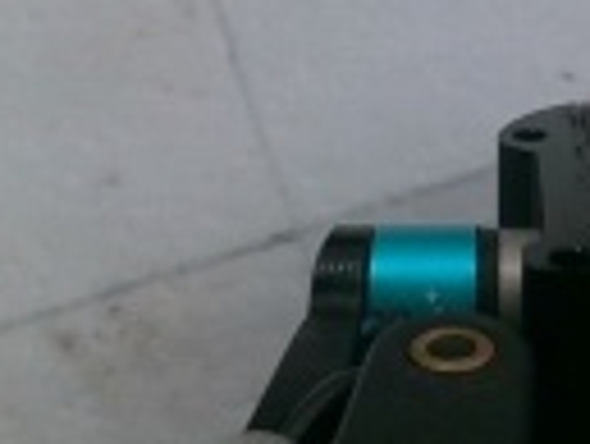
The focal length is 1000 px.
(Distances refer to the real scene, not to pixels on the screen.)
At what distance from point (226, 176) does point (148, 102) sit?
15 mm

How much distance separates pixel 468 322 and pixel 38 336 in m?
0.057

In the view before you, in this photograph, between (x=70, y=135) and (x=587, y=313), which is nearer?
(x=587, y=313)

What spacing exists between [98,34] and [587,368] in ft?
0.270

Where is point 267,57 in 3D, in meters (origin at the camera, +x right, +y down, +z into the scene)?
(-0.003, -0.021, 0.130)

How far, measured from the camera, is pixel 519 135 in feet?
0.305

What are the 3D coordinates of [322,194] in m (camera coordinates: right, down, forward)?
(0.004, -0.003, 0.120)

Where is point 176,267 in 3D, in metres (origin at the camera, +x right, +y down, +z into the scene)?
(-0.013, 0.005, 0.117)

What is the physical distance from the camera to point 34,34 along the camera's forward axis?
133 millimetres

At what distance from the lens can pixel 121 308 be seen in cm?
11.5

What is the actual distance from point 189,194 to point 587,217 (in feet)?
0.181

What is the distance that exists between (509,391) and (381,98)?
0.214ft

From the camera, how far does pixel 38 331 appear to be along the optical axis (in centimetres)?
11.5

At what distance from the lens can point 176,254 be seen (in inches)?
4.64

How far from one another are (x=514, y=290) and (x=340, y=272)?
0.048 ft

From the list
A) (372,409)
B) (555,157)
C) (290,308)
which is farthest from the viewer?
(290,308)

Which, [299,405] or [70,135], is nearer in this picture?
[299,405]

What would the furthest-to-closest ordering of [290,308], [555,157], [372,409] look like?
1. [290,308]
2. [555,157]
3. [372,409]

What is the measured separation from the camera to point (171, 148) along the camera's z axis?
4.89 inches

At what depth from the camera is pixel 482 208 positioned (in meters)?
0.117

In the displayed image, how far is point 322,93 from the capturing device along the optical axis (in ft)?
0.415

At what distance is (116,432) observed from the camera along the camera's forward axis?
0.109 metres

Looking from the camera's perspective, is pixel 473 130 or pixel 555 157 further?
pixel 473 130
